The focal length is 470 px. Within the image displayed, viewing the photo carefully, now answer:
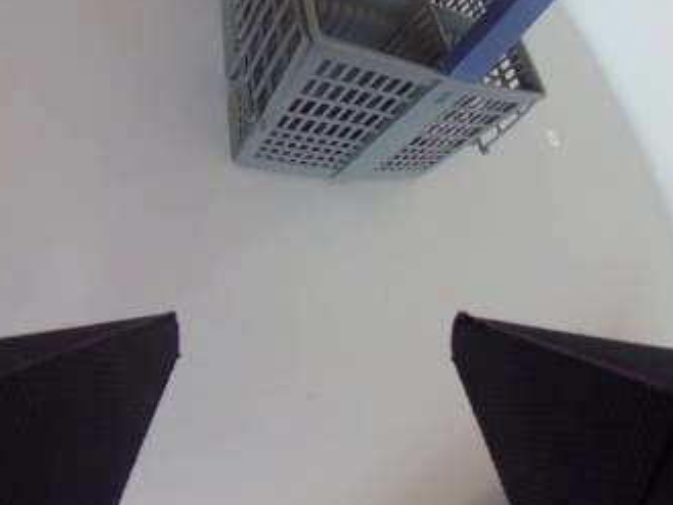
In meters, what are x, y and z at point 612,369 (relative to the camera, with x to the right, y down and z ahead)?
(0.037, 0.017, 0.054)

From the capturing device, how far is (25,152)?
0.206m

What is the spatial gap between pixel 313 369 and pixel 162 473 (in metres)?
0.100

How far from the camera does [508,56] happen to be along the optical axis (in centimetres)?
24.7

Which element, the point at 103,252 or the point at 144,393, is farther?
the point at 103,252

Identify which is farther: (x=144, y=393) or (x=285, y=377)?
(x=285, y=377)

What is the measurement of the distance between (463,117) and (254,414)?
19.1cm

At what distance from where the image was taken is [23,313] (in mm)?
187

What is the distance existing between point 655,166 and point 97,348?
0.745 metres

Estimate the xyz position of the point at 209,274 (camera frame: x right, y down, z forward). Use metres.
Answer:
(-0.067, 0.013, 0.239)

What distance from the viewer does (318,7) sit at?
8.16 inches

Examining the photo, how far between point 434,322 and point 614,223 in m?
0.312

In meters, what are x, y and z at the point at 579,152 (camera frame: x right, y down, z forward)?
(0.280, -0.109, 0.473)

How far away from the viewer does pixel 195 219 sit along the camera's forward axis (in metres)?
0.244

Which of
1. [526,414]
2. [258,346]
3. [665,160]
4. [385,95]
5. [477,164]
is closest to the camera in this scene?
[526,414]

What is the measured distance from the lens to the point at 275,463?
0.225 m

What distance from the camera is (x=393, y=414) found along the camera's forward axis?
10.44 inches

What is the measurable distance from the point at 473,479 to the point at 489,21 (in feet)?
0.894

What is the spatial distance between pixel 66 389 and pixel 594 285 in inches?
17.89

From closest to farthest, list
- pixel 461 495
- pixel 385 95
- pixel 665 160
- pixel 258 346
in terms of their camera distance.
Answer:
pixel 385 95, pixel 258 346, pixel 461 495, pixel 665 160

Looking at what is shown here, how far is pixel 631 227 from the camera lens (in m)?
0.486

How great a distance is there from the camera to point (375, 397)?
0.263m
